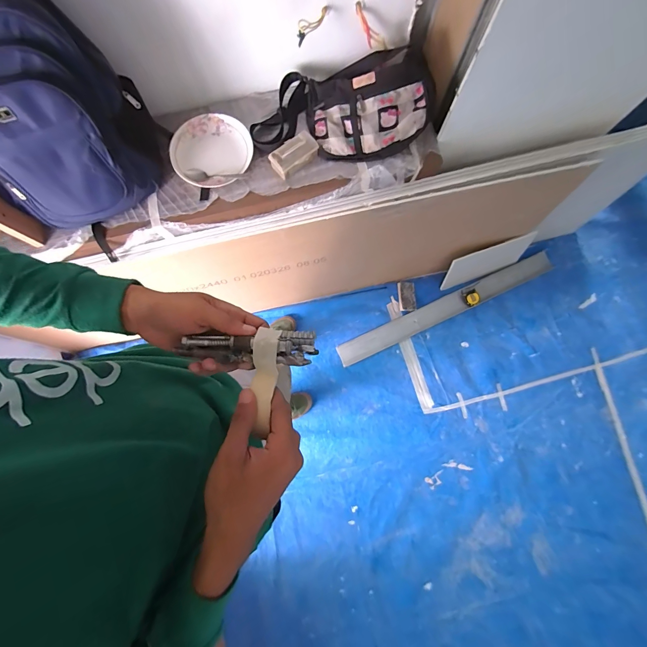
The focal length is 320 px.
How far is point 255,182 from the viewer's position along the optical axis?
0.892 metres

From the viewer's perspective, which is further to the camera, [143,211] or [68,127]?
[143,211]

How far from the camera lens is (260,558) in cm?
135.8

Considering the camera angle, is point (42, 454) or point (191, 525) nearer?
point (42, 454)

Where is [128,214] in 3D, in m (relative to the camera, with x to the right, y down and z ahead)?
(-0.521, -0.293, 0.860)

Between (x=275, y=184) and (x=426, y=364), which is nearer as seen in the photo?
(x=275, y=184)

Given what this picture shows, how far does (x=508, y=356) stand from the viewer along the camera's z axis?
1471mm

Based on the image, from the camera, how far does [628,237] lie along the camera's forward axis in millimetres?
1602

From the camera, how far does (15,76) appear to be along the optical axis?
0.550m

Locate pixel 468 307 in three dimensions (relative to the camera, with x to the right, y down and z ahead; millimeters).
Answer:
(669, -76, 1487)

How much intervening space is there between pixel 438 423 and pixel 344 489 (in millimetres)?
498

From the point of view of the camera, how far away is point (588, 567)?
128.3 centimetres

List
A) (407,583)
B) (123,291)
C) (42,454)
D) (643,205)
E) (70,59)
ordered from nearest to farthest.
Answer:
1. (42,454)
2. (123,291)
3. (70,59)
4. (407,583)
5. (643,205)

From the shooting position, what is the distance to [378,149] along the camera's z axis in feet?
2.867

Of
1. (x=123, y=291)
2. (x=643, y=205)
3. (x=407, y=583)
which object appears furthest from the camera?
(x=643, y=205)

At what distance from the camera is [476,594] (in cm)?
129.7

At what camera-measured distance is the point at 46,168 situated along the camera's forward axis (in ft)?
2.189

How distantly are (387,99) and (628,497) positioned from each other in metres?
1.842

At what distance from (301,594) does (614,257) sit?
6.866ft

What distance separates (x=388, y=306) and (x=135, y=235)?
103.6 centimetres

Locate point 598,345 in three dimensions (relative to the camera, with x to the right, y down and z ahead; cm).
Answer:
(126.3, 10.1, 147.4)

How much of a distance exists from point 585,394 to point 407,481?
0.896 m

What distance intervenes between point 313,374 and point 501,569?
1102mm
